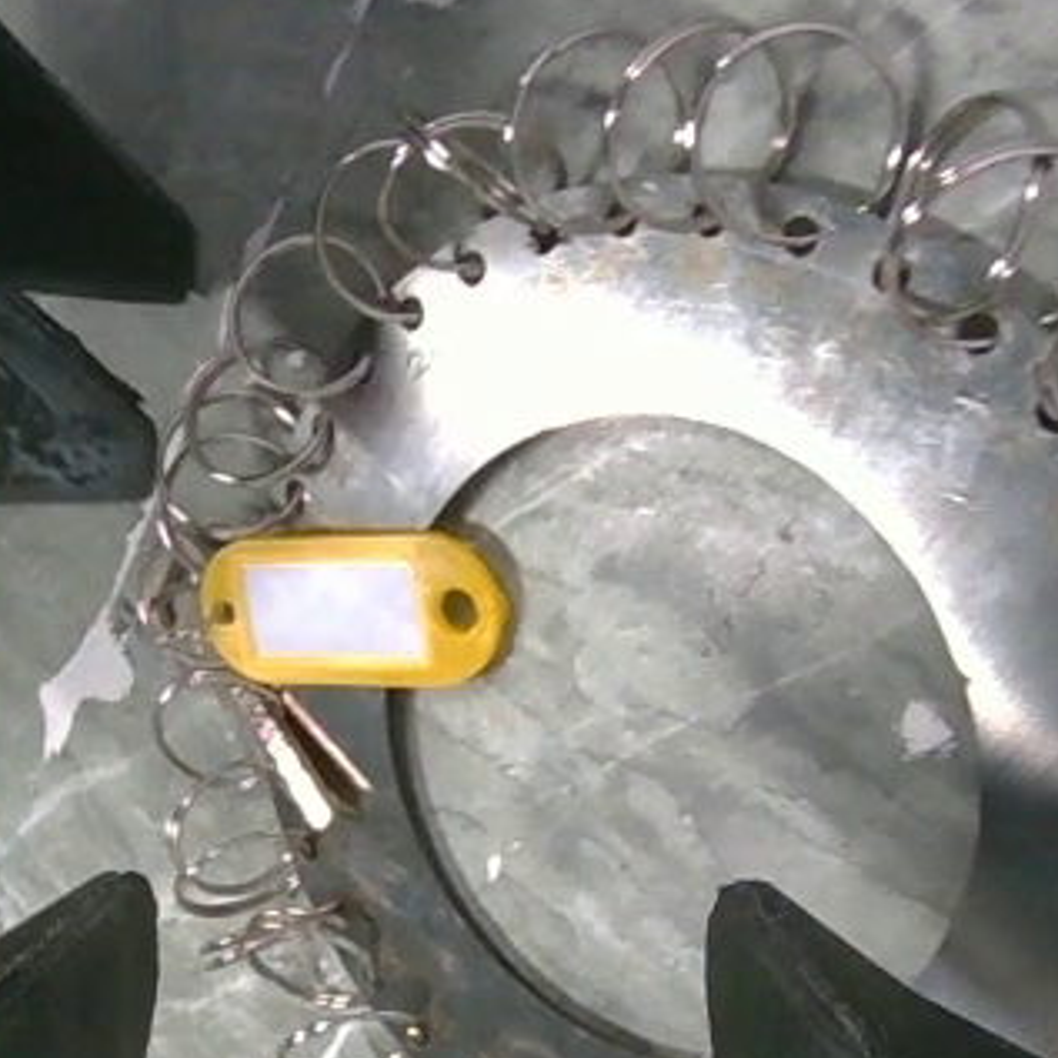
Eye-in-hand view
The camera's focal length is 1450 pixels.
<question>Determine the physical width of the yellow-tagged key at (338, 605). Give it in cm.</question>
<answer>2.1</answer>
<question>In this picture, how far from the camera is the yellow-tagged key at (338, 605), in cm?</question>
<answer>20.6</answer>
